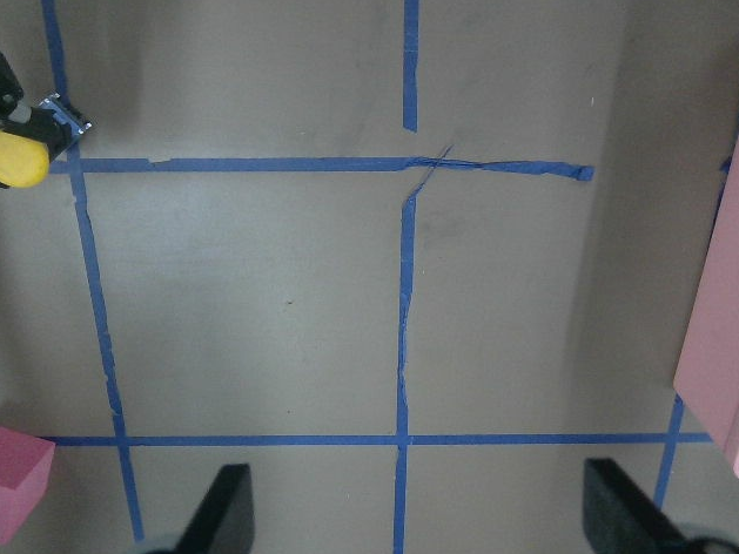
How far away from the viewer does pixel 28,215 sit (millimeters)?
407 mm
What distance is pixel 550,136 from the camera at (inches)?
15.3 in
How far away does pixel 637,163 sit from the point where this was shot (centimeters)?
39.5 cm
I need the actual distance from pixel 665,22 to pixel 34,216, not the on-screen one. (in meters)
0.468 m
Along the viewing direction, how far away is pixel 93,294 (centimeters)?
42.7 cm
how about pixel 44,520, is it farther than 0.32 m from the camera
yes
